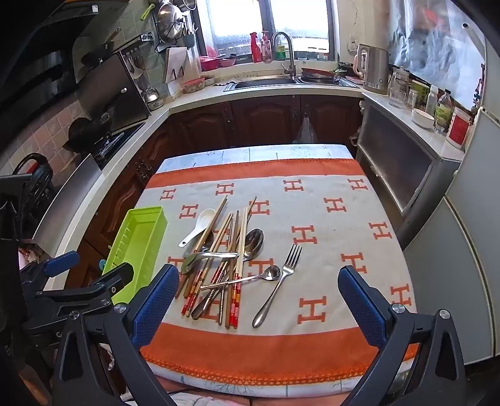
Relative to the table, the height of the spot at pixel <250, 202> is 0.0 centimetres.
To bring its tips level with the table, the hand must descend 20.1 centimetres.
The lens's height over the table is 32.3 centimetres.
